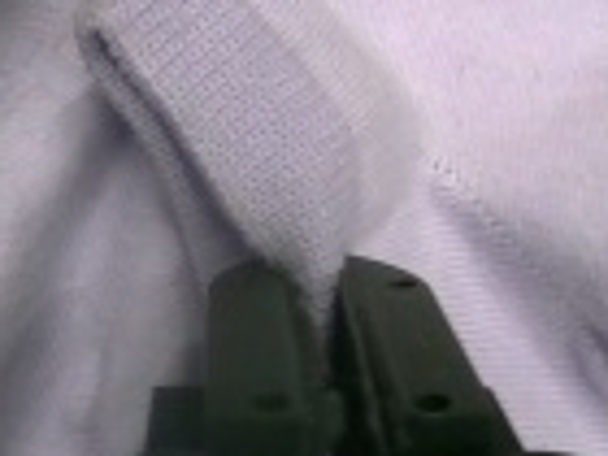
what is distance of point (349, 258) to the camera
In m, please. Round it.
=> 0.10 meters
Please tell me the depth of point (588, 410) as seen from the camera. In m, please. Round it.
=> 0.10 meters
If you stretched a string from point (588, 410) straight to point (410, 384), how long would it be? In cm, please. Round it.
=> 3 centimeters
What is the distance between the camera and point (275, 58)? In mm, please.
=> 93 millimeters
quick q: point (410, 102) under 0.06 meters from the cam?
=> no
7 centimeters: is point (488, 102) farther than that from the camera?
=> yes
